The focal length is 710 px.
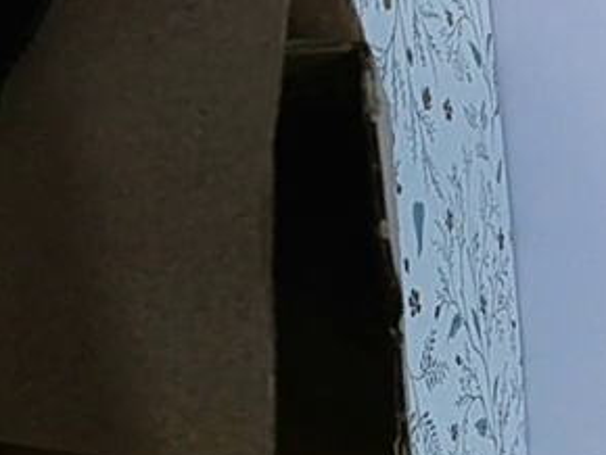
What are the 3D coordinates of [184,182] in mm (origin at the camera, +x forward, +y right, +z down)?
(72, -12, -4)

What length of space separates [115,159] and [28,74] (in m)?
0.015

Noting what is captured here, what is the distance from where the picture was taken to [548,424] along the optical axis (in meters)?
0.604

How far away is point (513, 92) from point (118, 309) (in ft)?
1.833

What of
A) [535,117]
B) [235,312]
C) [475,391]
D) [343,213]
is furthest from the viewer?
[535,117]

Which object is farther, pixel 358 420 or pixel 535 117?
pixel 535 117

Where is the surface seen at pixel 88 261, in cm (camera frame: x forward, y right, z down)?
(7.4, -2.3, 0.4)

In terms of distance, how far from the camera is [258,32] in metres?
0.071

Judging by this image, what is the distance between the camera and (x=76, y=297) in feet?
0.244

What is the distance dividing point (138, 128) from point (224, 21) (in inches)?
0.56

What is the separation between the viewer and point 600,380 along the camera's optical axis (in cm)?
57.6

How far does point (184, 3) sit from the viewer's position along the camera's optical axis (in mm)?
72

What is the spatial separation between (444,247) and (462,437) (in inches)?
5.21

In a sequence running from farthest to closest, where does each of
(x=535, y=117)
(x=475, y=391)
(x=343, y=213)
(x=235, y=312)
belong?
(x=535, y=117) > (x=475, y=391) > (x=343, y=213) > (x=235, y=312)

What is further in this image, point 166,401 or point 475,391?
point 475,391

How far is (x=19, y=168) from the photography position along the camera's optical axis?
75 mm

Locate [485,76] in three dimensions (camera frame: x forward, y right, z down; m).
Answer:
(0.550, 0.146, -0.121)

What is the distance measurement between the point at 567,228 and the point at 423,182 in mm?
222

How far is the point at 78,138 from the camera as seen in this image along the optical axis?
74 millimetres

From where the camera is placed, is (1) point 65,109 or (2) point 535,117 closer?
(1) point 65,109

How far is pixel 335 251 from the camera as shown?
0.139m

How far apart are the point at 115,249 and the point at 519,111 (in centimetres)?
55.6

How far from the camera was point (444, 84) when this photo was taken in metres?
0.458
